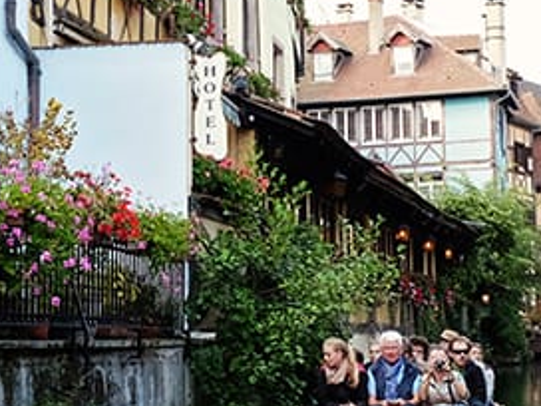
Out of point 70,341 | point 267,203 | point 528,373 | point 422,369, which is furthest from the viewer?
point 528,373

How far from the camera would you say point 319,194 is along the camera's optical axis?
1003 inches

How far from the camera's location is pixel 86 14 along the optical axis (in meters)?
18.1

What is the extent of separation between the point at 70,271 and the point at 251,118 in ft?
26.8

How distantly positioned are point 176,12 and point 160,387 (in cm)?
681

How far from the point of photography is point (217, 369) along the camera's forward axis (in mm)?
17979

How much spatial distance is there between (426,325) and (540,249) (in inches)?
453

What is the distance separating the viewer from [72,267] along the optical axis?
12.9 m

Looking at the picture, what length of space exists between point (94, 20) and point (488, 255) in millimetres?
26575

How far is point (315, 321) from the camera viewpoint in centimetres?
1809

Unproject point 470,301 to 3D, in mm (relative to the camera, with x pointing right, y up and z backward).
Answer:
(5738, -2816, -43064)

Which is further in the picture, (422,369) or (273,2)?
(273,2)

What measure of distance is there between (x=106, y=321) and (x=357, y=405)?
3025 millimetres

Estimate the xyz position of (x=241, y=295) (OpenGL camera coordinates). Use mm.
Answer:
(-354, -1121, -18066)

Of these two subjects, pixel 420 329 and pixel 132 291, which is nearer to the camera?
pixel 132 291

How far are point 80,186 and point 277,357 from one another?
5.22 m

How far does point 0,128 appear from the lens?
14301 millimetres

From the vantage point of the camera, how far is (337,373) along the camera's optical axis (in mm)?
16165

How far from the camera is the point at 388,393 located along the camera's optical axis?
15.7 m

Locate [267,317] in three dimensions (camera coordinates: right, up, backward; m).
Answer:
(-0.04, -1.38, -18.06)

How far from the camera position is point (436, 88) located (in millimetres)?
54140

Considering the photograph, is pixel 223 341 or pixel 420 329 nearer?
pixel 223 341

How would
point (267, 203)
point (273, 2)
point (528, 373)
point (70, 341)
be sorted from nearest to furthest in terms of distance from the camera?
1. point (70, 341)
2. point (267, 203)
3. point (273, 2)
4. point (528, 373)
